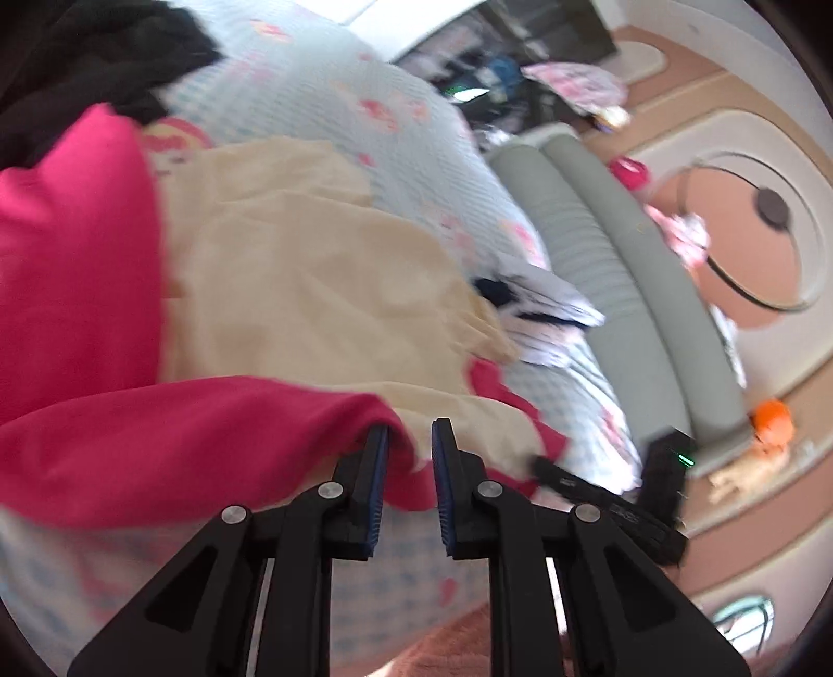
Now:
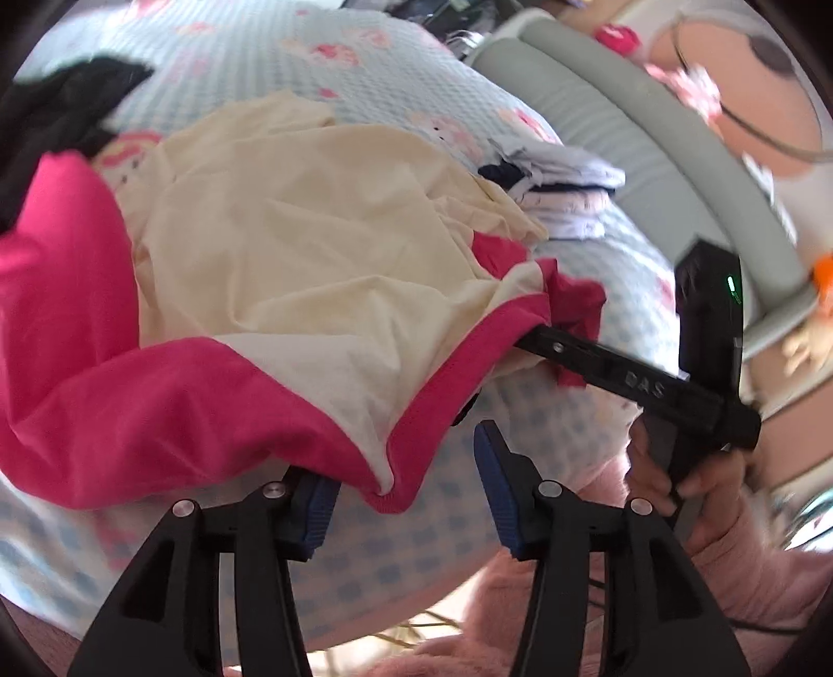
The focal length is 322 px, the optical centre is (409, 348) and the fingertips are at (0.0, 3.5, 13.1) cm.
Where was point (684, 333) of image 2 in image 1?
[644, 486]
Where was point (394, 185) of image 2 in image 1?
[414, 293]
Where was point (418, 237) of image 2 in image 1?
[423, 349]
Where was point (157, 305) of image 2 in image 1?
[184, 353]
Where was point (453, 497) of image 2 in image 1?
[383, 592]
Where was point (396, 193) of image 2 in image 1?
[415, 302]
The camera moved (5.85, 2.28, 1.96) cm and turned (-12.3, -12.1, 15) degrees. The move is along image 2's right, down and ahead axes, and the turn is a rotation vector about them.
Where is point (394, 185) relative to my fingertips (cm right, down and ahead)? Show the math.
Match in image 1: (414, 293)
Lens distortion: small
With the camera's turn undone = (414, 293) rotated by (12.3, 12.1, -15) degrees = (460, 208)
Disparity in x = 460 - 394 = 66 px
Pixels from centre = 460 - 409 = 51 px
Depth = (focal length * move right - pixels from centre * move ahead) / disparity = (322 * 5.85 - 51 * 1.96) / 66 = (1883.7 - 99.96) / 66 = 1783.74 / 66 = 27.0 cm
Right of the camera: about -1.4 cm
Down from the camera: about -15.1 cm
Offset = (right, down, depth) - fingertips = (-1.4, -15.1, 27.0) - (0.0, 3.5, 13.1) = (-1.4, -18.6, 13.9) cm
Would the fingertips close on that exact spot? no
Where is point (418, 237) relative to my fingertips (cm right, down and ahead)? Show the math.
Match in image 1: (423, 349)
Lens distortion: small
With the camera's turn undone = (423, 349) rotated by (12.3, 12.1, -15) degrees = (484, 265)
Disparity in x = 484 - 418 = 66 px
Pixels from centre = 484 - 409 = 75 px
Depth = (focal length * move right - pixels from centre * move ahead) / disparity = (322 * 5.85 - 75 * 1.96) / 66 = (1883.7 - 147) / 66 = 1736.7 / 66 = 26.3 cm
Right of the camera: about 0.8 cm
Down from the camera: about -9.4 cm
Offset = (right, down, depth) - fingertips = (0.8, -9.4, 26.3) - (0.0, 3.5, 13.1) = (0.8, -12.9, 13.2) cm
Would the fingertips close on that exact spot? no
